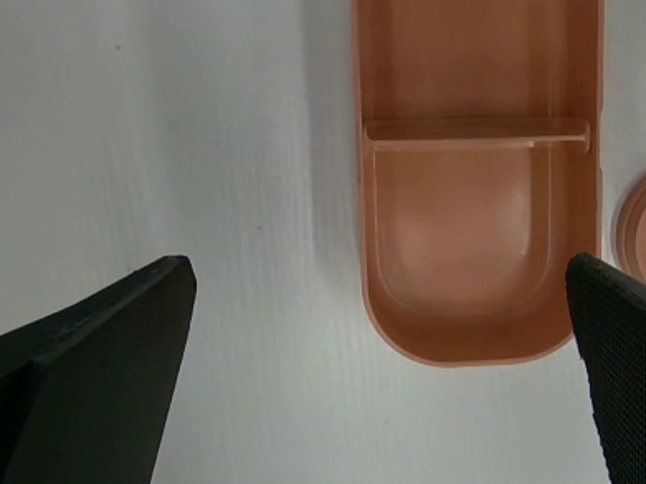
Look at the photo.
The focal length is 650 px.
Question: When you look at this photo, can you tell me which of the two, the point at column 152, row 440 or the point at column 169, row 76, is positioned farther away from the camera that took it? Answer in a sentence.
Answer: The point at column 169, row 76, it's more distant.

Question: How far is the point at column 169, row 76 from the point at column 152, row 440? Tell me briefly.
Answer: Around 0.202 metres.

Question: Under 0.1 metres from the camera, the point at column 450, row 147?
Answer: No

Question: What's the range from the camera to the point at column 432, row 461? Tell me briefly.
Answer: Roughly 0.333 metres from the viewpoint.

